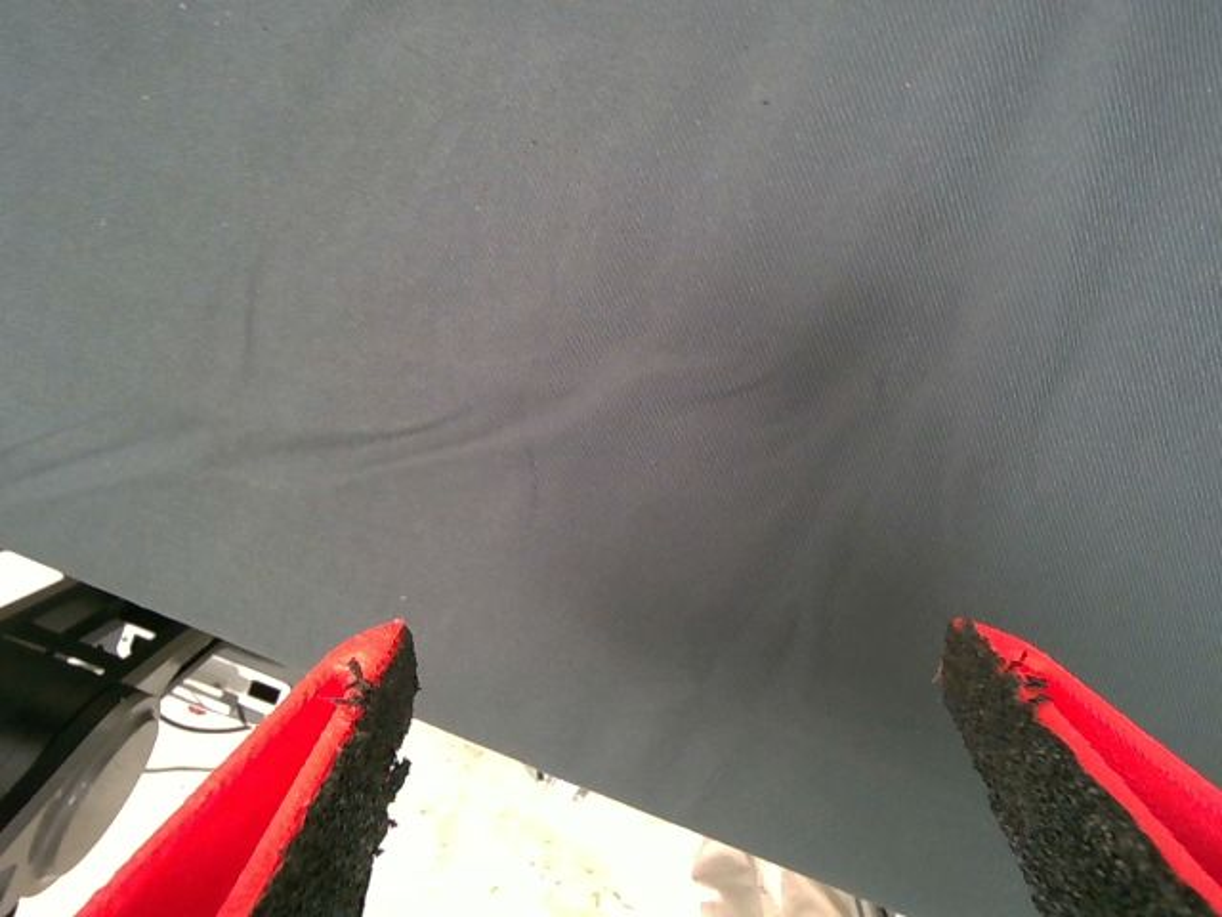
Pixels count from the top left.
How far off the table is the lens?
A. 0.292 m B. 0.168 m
B
